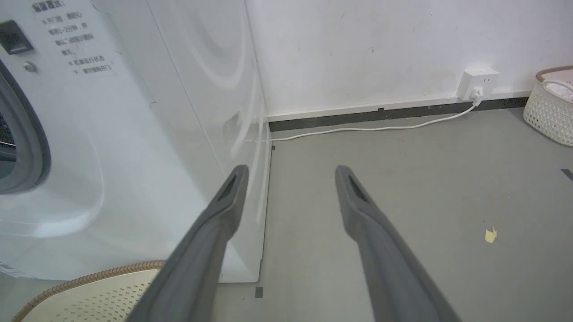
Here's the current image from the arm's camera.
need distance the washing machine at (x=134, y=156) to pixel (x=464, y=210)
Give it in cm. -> 66.2 centimeters
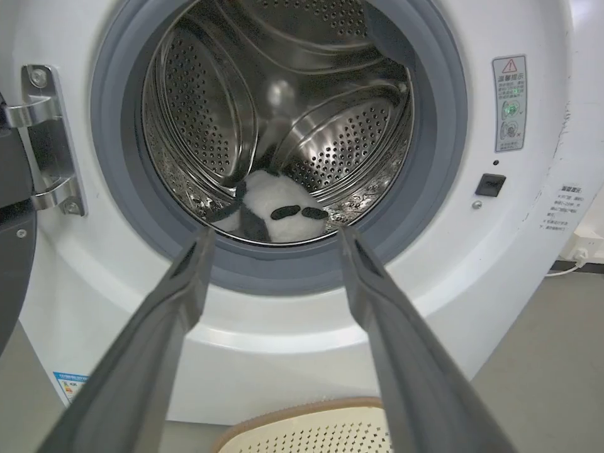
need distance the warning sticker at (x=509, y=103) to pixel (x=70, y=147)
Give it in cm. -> 39.1 centimeters
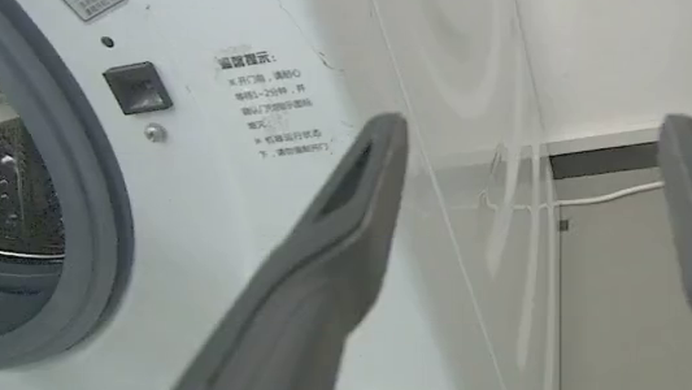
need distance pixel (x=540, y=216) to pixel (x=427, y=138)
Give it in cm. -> 40.0 centimeters
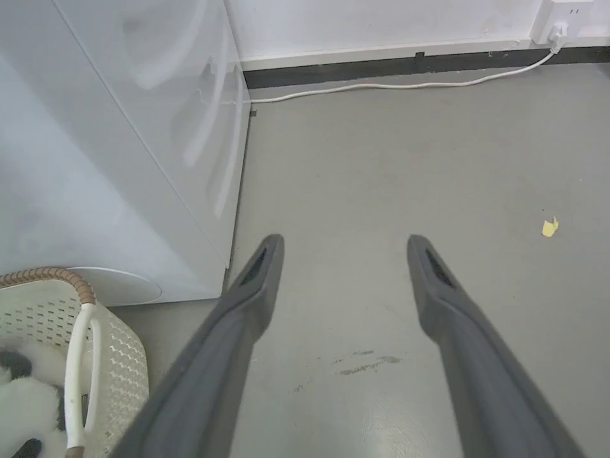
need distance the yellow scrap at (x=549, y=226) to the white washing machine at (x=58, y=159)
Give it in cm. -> 60.8 centimeters
